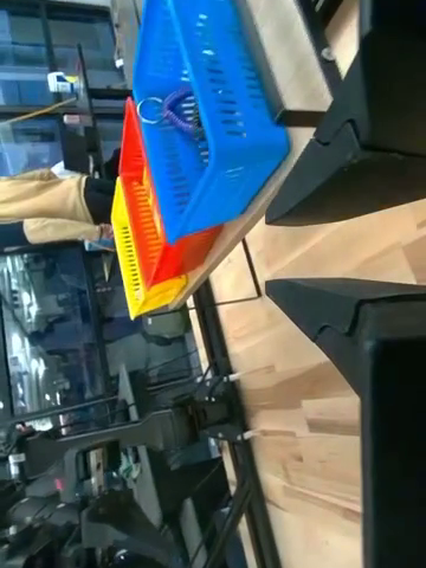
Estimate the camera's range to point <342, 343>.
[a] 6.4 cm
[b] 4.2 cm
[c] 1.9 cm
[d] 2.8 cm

[a] 6.4 cm

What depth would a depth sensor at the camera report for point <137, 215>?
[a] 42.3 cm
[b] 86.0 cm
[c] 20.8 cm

[a] 42.3 cm

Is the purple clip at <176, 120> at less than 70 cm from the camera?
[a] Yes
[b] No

[a] Yes

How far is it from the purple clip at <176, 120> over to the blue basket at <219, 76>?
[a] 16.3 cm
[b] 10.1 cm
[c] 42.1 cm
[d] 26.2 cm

[b] 10.1 cm

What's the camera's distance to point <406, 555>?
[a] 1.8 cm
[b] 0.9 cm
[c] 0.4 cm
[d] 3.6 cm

[d] 3.6 cm

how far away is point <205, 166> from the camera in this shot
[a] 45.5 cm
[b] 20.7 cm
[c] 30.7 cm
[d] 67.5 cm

[c] 30.7 cm

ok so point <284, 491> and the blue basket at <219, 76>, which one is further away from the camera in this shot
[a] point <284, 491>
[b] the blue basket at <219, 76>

[a] point <284, 491>

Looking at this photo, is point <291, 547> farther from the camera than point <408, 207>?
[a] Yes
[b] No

[a] Yes

